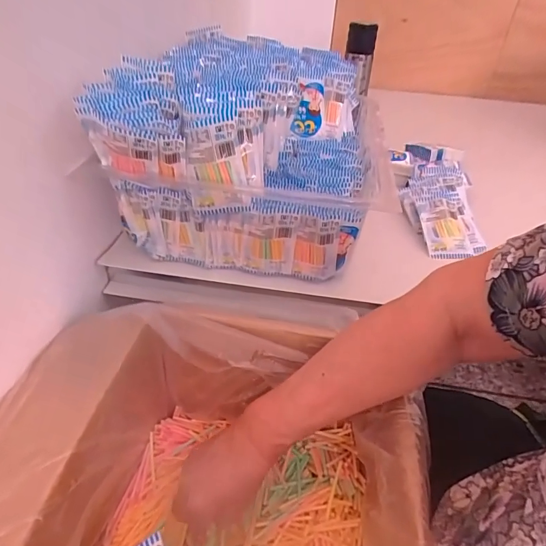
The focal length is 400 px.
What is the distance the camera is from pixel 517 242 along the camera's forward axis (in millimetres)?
271

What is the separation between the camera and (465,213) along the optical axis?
61.3 cm

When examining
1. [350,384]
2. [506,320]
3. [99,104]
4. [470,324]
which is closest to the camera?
[506,320]

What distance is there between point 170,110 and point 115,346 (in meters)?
0.24

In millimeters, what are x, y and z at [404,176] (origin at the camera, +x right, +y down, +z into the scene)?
(239, -174, 729)

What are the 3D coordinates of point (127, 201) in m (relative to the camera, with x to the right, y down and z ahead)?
(-0.171, -0.084, 0.473)

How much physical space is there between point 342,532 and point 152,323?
28.4 centimetres

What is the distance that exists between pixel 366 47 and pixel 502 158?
774mm

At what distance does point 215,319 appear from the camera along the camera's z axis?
0.42 meters

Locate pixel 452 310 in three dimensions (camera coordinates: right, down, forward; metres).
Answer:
(0.134, 0.028, 0.300)

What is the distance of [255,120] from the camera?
423mm

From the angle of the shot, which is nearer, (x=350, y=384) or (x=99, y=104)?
(x=350, y=384)

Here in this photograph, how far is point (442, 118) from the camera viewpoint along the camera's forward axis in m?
1.35

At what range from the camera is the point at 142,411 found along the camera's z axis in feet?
1.44

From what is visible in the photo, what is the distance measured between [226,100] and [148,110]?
76 millimetres

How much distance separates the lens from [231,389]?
45.5 centimetres

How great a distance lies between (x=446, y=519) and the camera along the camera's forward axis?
1.092 feet

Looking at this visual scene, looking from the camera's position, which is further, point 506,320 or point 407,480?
point 407,480

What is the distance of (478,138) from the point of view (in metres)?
1.42

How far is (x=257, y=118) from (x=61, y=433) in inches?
13.39

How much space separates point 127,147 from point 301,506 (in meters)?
0.41

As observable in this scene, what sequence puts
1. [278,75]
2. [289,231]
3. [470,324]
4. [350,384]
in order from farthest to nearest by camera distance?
[278,75], [289,231], [350,384], [470,324]

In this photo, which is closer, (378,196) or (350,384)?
(350,384)
